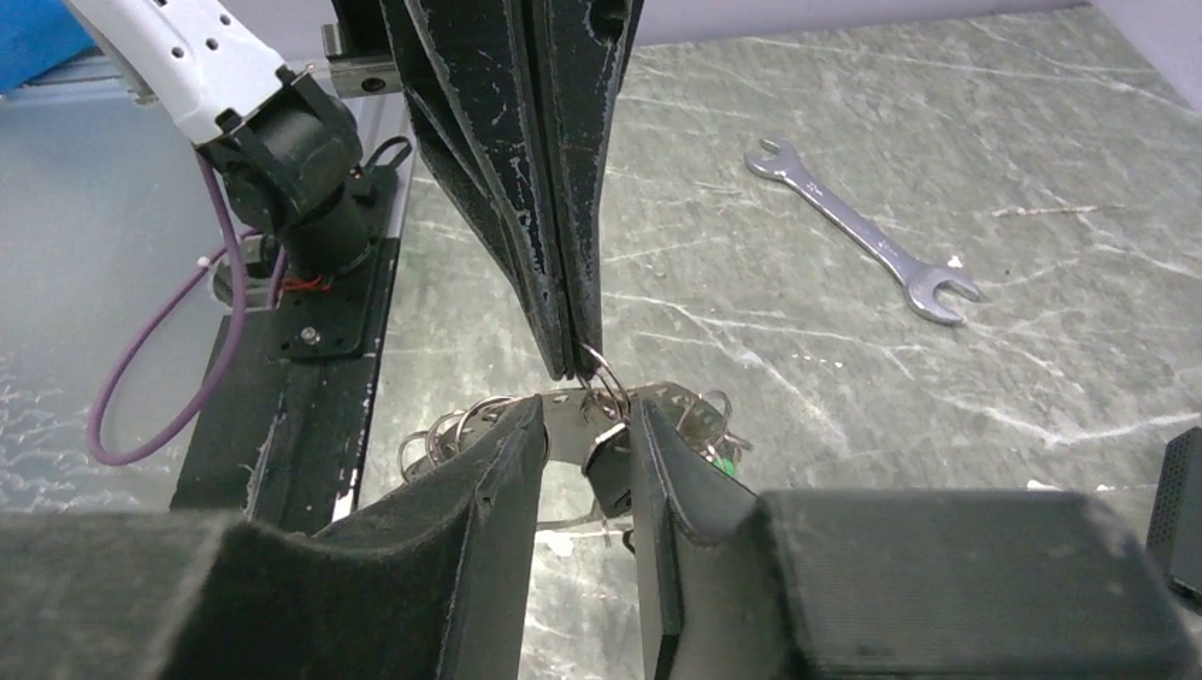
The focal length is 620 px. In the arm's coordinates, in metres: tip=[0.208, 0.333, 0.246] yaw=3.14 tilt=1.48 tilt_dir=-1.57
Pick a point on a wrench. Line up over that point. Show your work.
Wrench: pixel (924, 276)
Spot straight below the gripper: (592, 434)
Error right in the picture ~ 0.225 m
Error up in the picture ~ 0.225 m
Picture right, in the arm's axes = (cos(yaw), sin(yaw)) = (cos(3.14), sin(3.14)) = (-1.000, 0.002)
Picture up, in the arm's axes = (-sin(yaw), cos(yaw)) = (-0.002, -1.000)
Move = error right * picture right + error up * picture up = 0.225 * (-1.000, 0.002) + 0.225 * (-0.002, -1.000) = (-0.225, -0.225) m
New position = tip + move = (0.208, 0.333) + (-0.225, -0.225) = (-0.017, 0.108) m
Length of the move = sqrt((-0.225)**2 + (-0.225)**2) = 0.318 m
Lined up before moving (within 0.02 m)? 0.318 >= 0.02, so no
